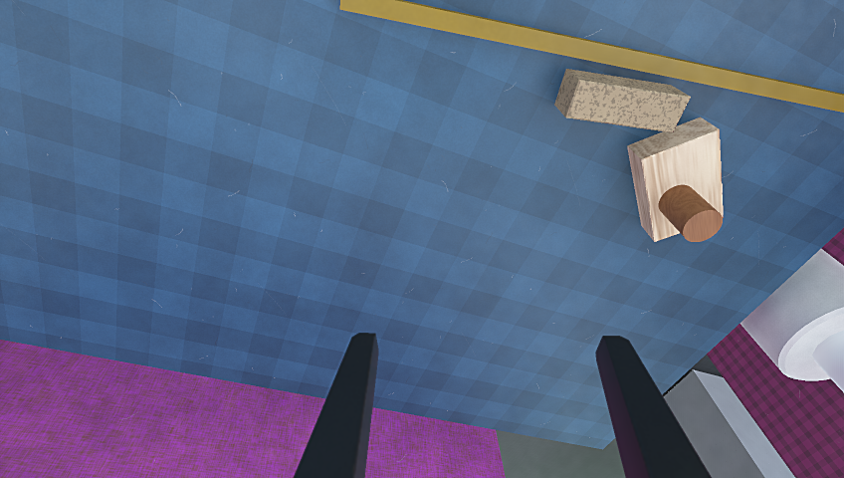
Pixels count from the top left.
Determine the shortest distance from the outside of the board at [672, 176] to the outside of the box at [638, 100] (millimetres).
10
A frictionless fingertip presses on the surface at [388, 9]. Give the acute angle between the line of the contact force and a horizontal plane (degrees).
90
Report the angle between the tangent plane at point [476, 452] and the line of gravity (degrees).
0
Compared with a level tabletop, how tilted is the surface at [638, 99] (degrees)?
0
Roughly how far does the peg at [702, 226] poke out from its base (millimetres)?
28
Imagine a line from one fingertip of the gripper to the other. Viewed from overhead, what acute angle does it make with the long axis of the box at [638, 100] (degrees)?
11
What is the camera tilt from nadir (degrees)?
35
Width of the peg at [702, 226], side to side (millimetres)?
21
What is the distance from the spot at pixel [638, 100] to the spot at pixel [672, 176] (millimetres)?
56
